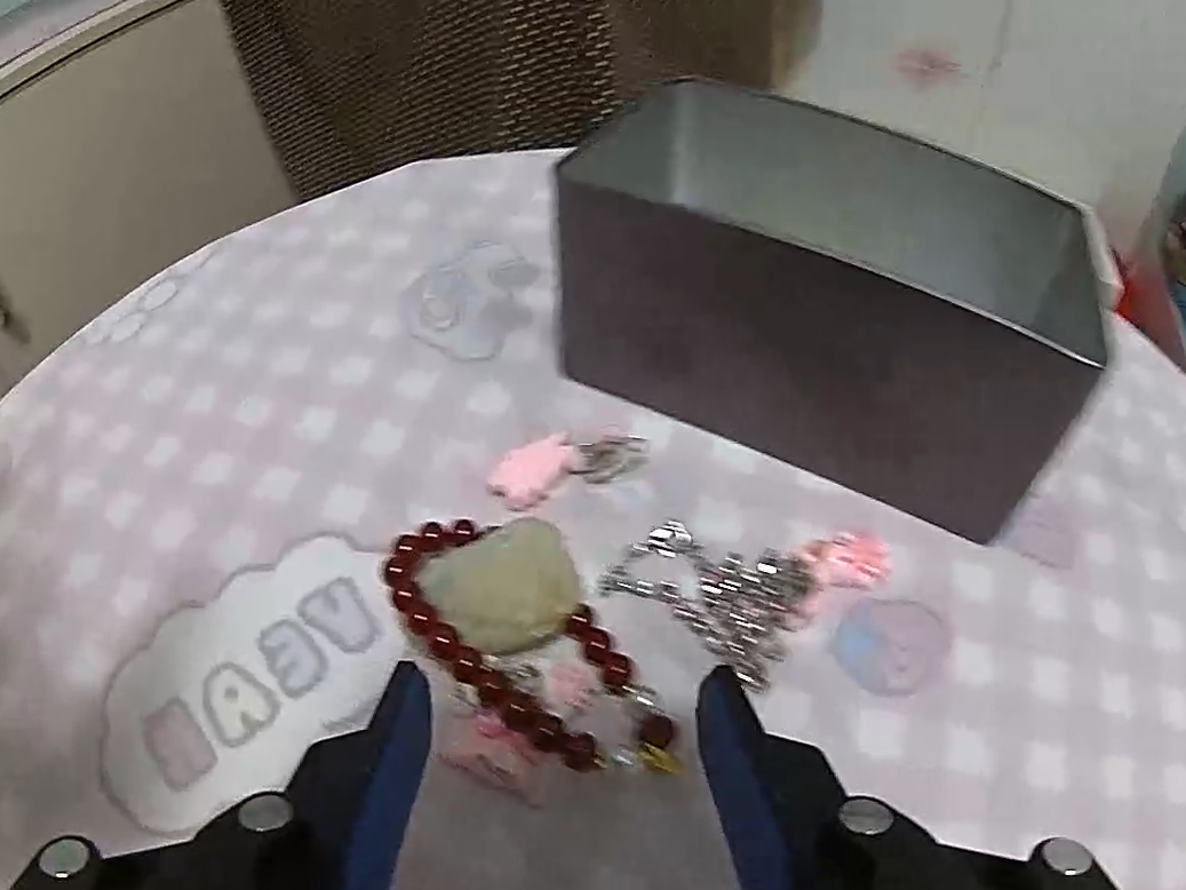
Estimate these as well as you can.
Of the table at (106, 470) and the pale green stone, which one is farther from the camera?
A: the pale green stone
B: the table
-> B
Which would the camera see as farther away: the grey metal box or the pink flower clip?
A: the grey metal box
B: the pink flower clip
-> B
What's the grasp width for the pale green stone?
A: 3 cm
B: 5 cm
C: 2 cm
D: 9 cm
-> A
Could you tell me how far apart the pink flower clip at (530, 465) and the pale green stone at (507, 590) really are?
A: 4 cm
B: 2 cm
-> A
